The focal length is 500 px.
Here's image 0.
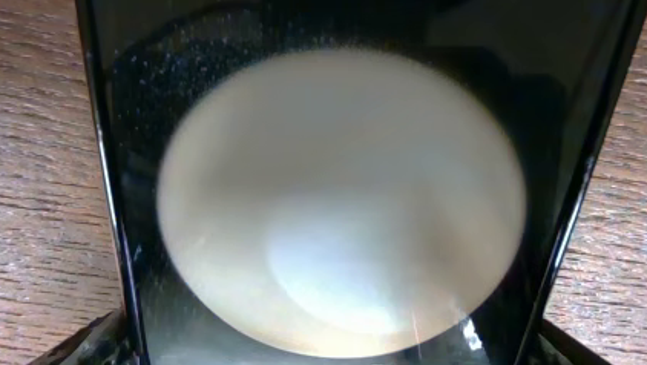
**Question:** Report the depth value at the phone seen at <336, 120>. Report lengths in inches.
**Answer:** 2.5 inches

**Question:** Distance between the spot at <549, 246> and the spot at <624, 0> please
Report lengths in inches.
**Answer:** 1.4 inches

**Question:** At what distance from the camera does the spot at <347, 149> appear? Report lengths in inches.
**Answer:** 2.5 inches

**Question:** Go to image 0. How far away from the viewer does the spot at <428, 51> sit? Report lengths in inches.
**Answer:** 2.3 inches

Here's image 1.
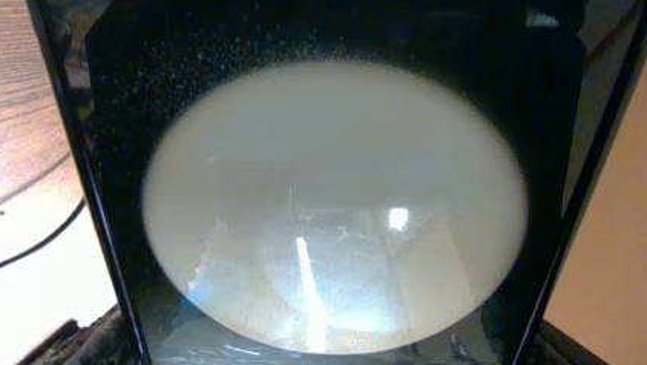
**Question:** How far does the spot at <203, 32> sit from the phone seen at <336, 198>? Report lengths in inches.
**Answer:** 1.1 inches

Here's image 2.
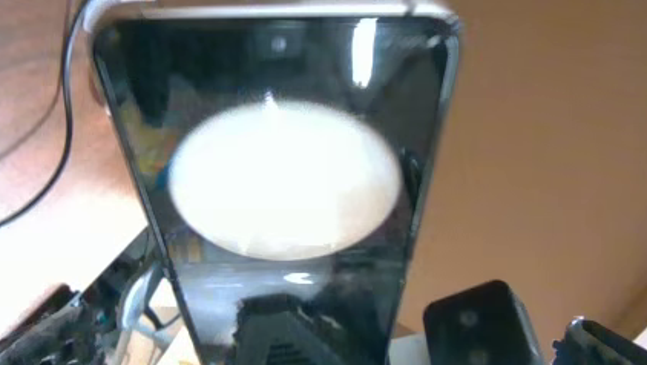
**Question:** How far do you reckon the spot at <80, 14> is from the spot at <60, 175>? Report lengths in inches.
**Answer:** 6.4 inches

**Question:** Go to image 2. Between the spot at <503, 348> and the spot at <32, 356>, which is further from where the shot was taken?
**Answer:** the spot at <503, 348>

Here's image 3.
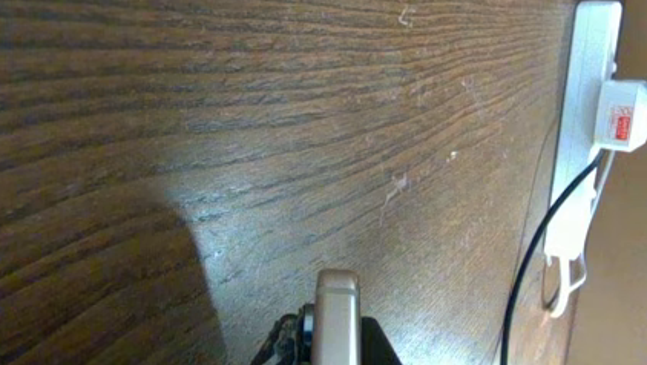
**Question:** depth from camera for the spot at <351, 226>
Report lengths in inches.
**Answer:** 5.5 inches

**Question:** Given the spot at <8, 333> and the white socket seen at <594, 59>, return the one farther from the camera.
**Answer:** the white socket seen at <594, 59>

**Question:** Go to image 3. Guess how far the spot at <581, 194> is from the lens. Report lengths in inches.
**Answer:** 15.4 inches

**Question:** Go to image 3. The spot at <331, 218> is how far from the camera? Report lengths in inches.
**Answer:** 5.1 inches

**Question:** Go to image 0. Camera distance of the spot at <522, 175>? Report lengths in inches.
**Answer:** 2.6 inches

